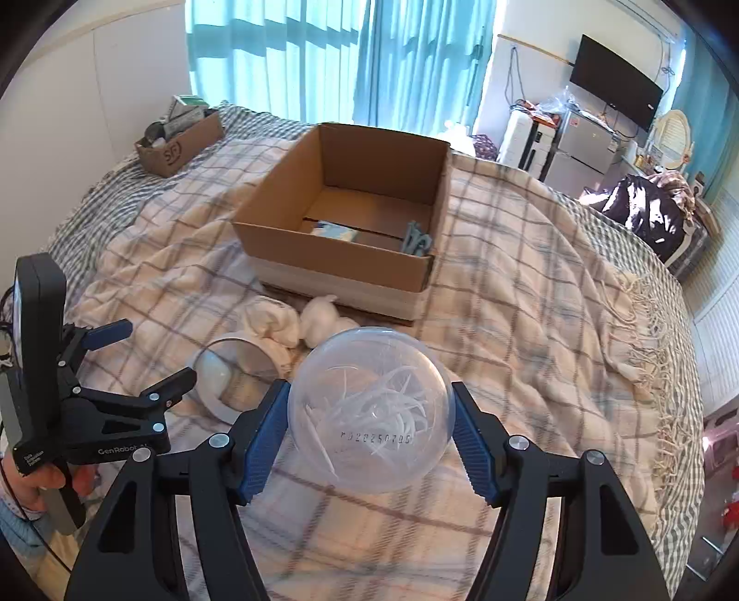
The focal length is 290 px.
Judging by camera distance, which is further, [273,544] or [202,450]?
[273,544]

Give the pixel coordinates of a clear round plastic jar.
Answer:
(372, 412)

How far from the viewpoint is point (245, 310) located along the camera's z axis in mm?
243

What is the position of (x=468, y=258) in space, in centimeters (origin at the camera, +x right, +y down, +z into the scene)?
(12.3, -6.4, 33.5)

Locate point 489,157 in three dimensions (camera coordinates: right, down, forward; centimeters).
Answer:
(82.4, -104.4, 162.8)

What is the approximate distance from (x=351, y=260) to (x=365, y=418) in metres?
0.156

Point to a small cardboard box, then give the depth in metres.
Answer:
(180, 144), 0.479 metres

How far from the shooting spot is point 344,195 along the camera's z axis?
0.405 meters

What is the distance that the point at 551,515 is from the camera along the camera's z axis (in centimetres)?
15.6

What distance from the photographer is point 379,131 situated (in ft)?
1.057

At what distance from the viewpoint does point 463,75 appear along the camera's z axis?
1491mm

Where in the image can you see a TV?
[614,88]

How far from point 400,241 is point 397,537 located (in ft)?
1.041

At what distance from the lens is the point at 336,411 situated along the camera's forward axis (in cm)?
9.2

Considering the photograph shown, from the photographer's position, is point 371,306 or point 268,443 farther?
point 371,306

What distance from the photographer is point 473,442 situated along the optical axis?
0.077 metres

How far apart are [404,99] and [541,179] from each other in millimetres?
1209

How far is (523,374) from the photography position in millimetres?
255

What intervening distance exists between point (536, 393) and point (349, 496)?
0.197m

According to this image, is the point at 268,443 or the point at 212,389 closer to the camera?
the point at 268,443

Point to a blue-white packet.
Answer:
[335,231]

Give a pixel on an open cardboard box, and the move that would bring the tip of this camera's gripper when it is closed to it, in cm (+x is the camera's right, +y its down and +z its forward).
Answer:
(351, 213), offset (-2.6, -17.2, 25.4)
